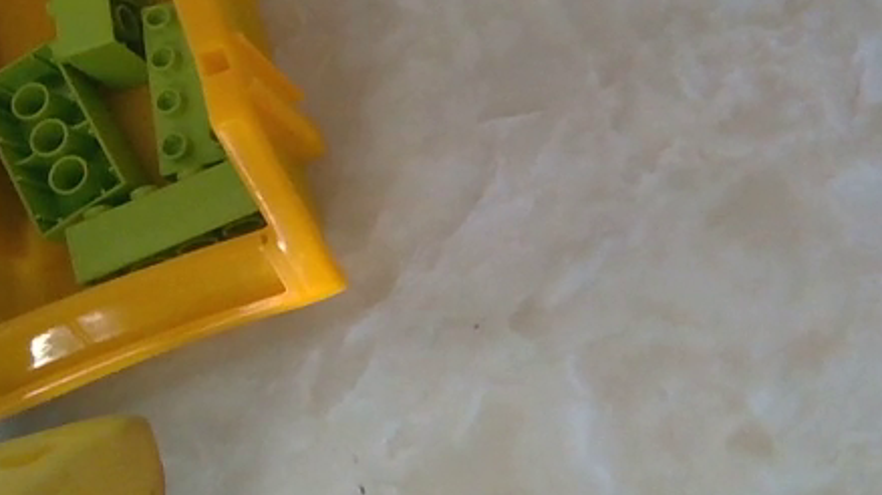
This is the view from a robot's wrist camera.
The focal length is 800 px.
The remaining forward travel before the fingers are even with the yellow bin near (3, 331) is 11 centimeters.
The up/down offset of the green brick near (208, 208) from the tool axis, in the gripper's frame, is 5 centimeters down.
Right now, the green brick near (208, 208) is 18 centimeters from the gripper tips.
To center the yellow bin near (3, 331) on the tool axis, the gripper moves 15 centimeters left and 7 centimeters down.
